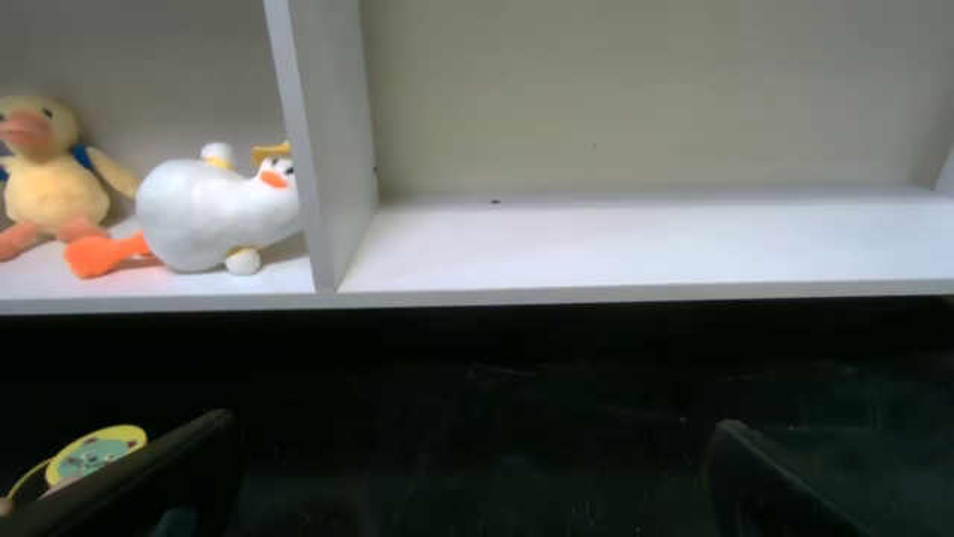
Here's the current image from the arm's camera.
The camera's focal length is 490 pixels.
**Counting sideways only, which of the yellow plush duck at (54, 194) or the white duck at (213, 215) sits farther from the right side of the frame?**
The yellow plush duck

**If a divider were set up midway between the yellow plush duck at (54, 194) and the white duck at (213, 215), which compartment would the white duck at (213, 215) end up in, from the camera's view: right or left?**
Right

